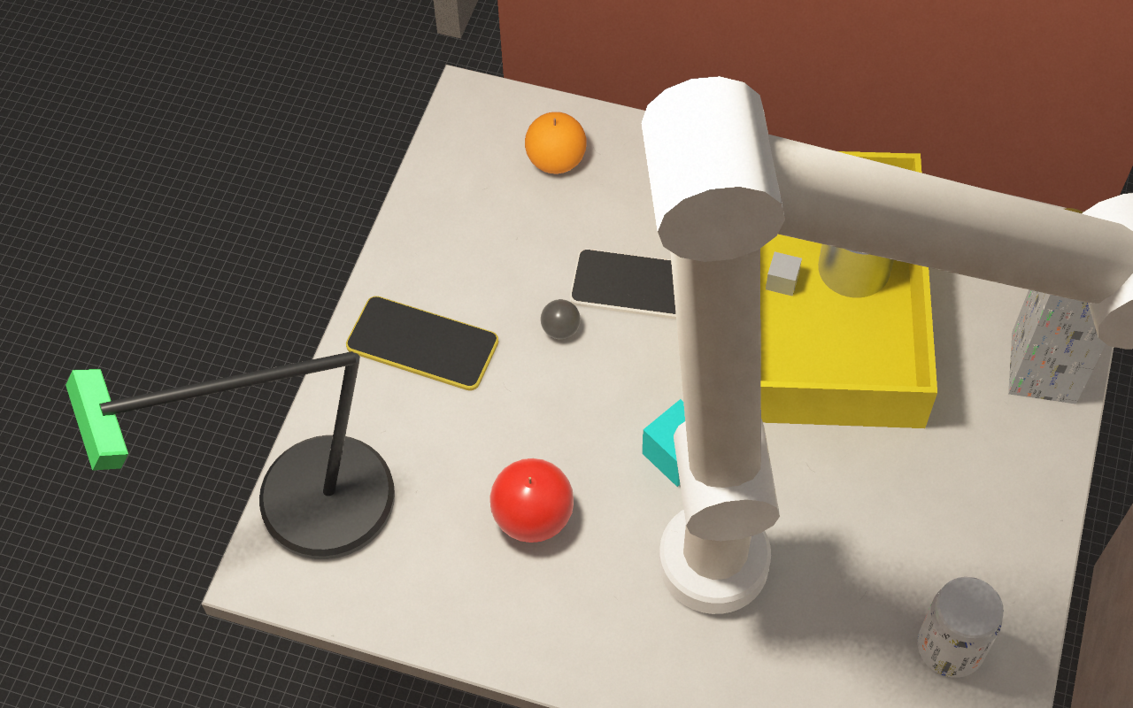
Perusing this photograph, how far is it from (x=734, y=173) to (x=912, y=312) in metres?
0.800

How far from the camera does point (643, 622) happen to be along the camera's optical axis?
1626mm

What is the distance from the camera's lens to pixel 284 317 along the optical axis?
2.828 meters

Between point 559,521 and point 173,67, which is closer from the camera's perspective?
point 559,521

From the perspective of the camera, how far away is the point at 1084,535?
102.08 inches

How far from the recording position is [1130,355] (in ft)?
9.050

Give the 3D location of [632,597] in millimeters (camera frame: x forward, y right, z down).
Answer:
(1640, 65, 239)

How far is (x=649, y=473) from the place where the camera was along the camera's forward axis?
1710 mm

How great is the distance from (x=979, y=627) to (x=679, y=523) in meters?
0.305

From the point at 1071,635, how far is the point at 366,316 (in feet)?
4.228

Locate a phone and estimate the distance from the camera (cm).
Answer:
(623, 283), 182.0 cm

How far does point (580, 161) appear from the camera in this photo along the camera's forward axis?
6.210 ft

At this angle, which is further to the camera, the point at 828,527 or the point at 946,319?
the point at 946,319

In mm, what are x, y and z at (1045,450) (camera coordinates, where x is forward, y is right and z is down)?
(1715, 492, 99)

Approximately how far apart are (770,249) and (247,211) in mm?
1357

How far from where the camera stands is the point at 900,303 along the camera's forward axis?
1.807 metres

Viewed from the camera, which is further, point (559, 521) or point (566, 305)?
point (566, 305)

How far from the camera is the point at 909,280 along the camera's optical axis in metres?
1.822

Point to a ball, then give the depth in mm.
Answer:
(560, 319), 1761 mm
